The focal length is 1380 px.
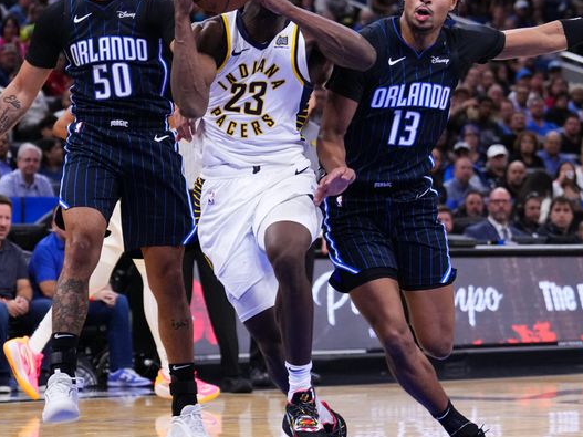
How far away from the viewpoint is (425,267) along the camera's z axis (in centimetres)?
621

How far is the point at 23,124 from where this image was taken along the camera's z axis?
49.4 feet

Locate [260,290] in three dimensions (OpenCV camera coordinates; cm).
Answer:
(-14, 32, 618)

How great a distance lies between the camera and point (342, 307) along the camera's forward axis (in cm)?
1195

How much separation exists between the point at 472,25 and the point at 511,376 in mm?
6120

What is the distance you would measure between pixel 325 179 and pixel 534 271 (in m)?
7.52

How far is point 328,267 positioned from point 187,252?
1761 mm

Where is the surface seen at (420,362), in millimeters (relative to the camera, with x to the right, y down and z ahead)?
(563, 625, 6041)

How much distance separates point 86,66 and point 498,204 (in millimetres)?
7800

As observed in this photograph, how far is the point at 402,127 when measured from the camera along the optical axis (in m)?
6.22

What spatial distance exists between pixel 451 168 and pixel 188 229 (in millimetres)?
9518

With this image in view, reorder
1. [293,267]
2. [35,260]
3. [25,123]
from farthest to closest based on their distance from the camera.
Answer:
[25,123]
[35,260]
[293,267]

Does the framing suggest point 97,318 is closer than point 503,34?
No

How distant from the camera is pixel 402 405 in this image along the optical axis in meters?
9.55

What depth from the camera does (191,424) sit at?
6229mm

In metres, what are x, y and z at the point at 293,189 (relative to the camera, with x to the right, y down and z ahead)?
(0.01, -0.13, 6.10)

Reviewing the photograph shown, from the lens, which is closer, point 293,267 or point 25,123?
point 293,267

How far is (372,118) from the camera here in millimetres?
6232

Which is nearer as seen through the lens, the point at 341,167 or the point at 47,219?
the point at 341,167

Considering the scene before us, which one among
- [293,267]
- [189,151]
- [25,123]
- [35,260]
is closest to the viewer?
[293,267]

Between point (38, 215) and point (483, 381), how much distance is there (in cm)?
426

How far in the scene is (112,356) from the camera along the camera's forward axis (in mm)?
10959

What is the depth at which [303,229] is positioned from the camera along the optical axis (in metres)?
5.97
